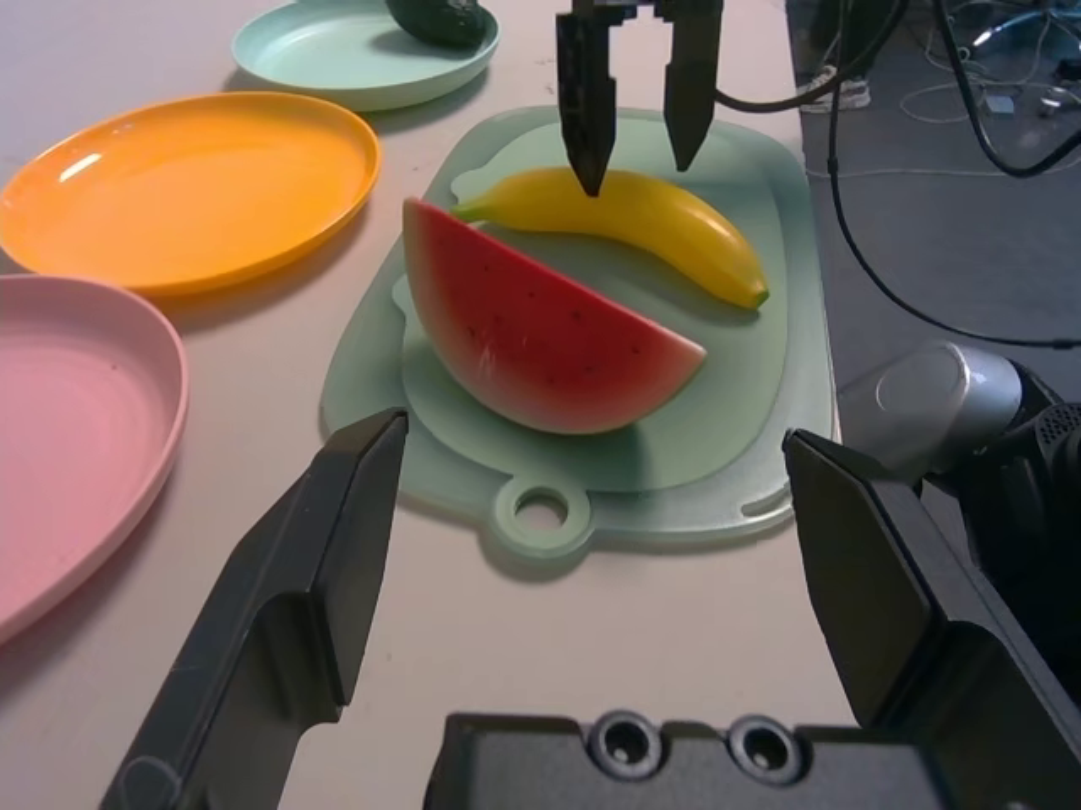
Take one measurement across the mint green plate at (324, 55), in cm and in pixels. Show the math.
Real span ≈ 18.3 cm
Opposite edges: (233, 55), (492, 55)
Apparent span = 492 − 233 = 259 px
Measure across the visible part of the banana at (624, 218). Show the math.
Real span ≈ 13.7 cm
Opposite edges: (501, 180), (759, 261)
Apparent span = √((759 − 501)² + (261 − 180)²) = 270 px
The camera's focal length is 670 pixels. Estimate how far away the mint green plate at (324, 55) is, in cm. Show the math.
Distance from the camera = focal length × real span / apparent span = 670 × 18.3 / 259 = 47.3 cm
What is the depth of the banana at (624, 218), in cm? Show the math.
Distance from the camera = focal length × real span / apparent span = 670 × 13.7 / 270 = 34.0 cm
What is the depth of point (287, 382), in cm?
29.2
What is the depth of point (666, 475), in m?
0.246
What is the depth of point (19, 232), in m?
0.334
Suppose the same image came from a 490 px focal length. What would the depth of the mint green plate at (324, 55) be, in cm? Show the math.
Distance from the camera = focal length × real span / apparent span = 490 × 18.3 / 259 = 34.6 cm
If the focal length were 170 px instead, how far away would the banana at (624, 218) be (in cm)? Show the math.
Distance from the camera = focal length × real span / apparent span = 170 × 13.7 / 270 = 8.6 cm
